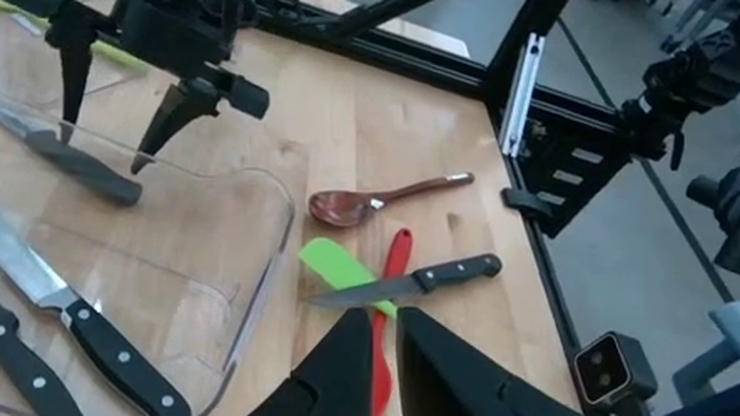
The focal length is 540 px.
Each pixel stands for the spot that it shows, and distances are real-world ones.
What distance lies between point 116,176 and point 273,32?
0.32 metres

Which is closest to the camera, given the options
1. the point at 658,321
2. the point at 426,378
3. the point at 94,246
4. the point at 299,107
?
the point at 426,378

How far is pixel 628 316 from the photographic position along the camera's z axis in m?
1.83

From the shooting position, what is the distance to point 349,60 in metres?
0.66

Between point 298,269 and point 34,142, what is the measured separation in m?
0.22

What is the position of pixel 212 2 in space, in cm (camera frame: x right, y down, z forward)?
(-9.3, -12.2, 31.8)

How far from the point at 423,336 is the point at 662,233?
2.54 metres

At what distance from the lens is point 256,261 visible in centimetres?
38.8

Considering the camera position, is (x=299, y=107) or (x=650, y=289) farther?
(x=650, y=289)

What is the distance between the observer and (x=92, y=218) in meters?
0.36

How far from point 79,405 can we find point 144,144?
0.597ft

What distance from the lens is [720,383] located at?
1019mm

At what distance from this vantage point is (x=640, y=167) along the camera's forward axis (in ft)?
8.88

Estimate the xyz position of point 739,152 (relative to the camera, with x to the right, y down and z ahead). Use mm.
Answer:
(2134, -316, 3307)

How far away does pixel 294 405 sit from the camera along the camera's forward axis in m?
0.07

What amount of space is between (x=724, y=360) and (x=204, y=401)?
0.98m

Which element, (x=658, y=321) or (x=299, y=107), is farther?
(x=658, y=321)

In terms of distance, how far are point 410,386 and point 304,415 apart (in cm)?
3.3

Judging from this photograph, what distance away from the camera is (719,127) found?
3494mm

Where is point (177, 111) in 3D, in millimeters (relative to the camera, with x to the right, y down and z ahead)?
(-133, -67, 367)

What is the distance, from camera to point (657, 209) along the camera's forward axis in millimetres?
2458

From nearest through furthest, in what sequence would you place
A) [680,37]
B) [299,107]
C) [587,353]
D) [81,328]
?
[81,328] < [587,353] < [299,107] < [680,37]

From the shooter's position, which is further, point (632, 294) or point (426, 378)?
point (632, 294)
